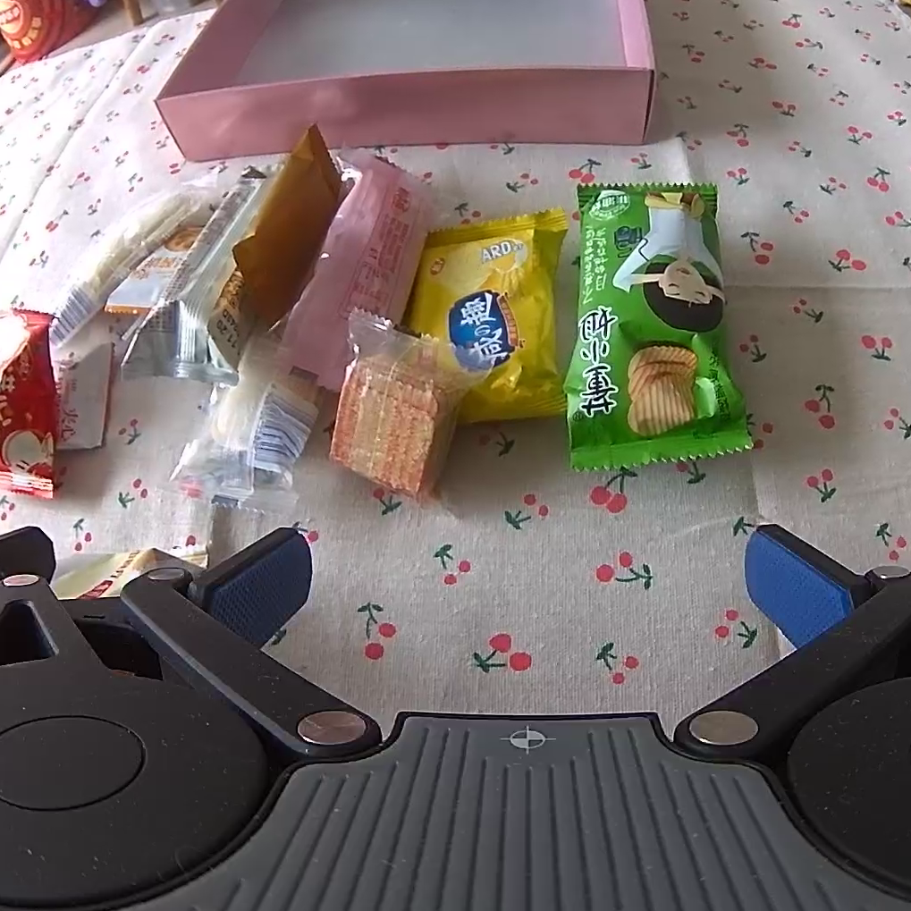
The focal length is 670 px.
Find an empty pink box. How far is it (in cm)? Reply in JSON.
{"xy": [430, 99], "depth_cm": 29.4}
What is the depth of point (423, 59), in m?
0.362
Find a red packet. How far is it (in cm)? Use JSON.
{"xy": [19, 402], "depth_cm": 21.4}
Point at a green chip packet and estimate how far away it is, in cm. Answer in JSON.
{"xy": [653, 327], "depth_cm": 20.7}
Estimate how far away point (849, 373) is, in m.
0.241
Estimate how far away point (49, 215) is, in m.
0.318
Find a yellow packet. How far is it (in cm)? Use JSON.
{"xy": [491, 327], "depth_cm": 23.3}
